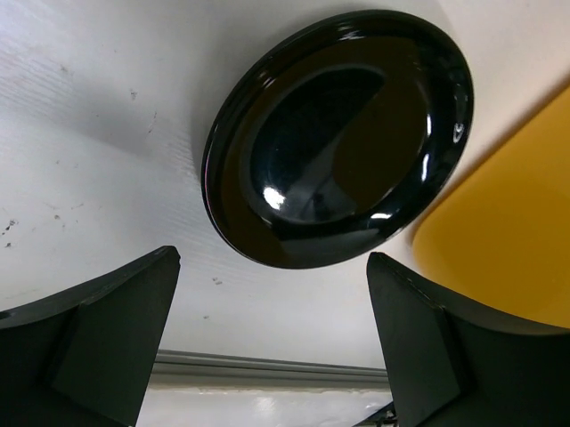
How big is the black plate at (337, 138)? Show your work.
Actual span ≈ 14.3 cm
Opposite edges: (218, 231), (456, 46)
Span in the image = sqrt((456 - 218)^2 + (231 - 46)^2) = 301 px
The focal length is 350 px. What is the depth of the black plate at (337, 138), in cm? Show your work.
Distance = focal length * actual span / span in the image = 350 * 14.3 / 301 = 16.6 cm
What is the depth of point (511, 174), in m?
0.214
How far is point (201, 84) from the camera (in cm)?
14.8
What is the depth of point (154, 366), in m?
0.281
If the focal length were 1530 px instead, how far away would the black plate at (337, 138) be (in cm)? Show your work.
Distance = focal length * actual span / span in the image = 1530 * 14.3 / 301 = 72.7 cm
